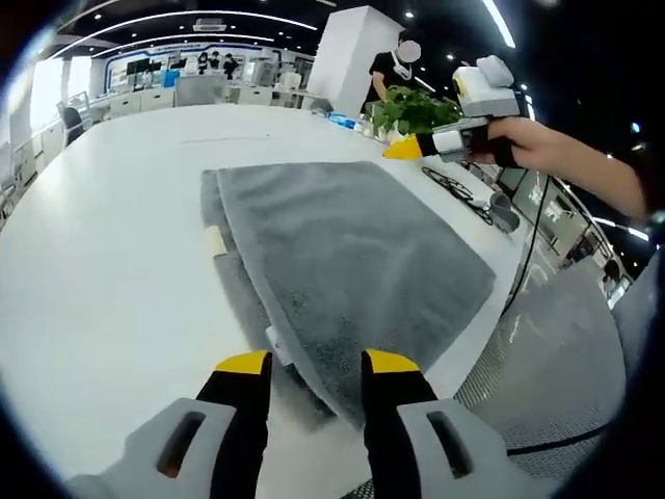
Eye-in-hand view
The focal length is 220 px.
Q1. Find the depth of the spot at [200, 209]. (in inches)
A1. 8.6 inches

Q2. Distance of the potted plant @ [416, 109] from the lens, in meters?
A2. 0.613 meters

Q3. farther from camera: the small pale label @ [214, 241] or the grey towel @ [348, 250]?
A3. The grey towel

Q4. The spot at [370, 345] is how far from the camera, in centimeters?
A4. 15.9 centimeters

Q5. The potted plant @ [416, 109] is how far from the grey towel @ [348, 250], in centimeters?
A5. 69.3 centimeters

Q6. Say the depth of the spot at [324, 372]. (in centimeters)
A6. 13.4 centimeters

